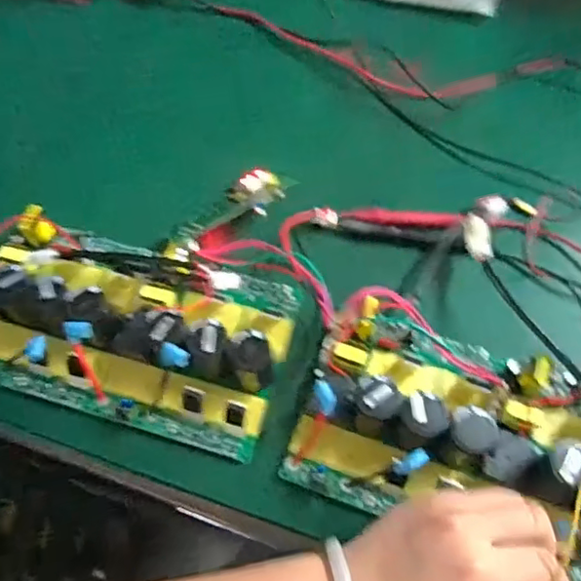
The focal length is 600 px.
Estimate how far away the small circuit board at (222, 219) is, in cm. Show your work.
Endpoints: (177, 259), (278, 175)
Actual size ≈ 10.6 cm
Apparent size = √((278 - 177)² + (259 - 175)²) = 131 px
Distance from the camera = focal length · actual size / apparent size = 600 · 10.6 / 131 = 48.5 cm
